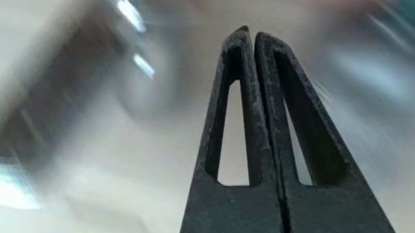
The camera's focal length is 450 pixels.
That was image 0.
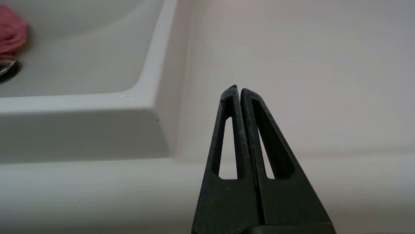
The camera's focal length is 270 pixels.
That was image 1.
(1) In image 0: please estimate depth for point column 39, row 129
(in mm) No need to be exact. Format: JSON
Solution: {"answer_mm": 182}
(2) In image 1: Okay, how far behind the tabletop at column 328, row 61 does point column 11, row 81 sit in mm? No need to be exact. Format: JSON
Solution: {"answer_mm": 114}
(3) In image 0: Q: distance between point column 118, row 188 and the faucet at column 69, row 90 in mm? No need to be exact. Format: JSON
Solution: {"answer_mm": 109}
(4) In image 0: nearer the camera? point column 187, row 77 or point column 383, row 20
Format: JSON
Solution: {"answer": "point column 383, row 20"}
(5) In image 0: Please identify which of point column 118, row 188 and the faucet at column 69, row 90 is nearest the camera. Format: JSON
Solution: {"answer": "faucet at column 69, row 90"}
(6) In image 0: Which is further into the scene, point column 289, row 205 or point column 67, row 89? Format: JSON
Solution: {"answer": "point column 67, row 89"}
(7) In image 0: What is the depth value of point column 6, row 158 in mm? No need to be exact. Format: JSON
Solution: {"answer_mm": 177}
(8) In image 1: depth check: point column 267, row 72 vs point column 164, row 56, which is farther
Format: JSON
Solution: {"answer": "point column 267, row 72"}
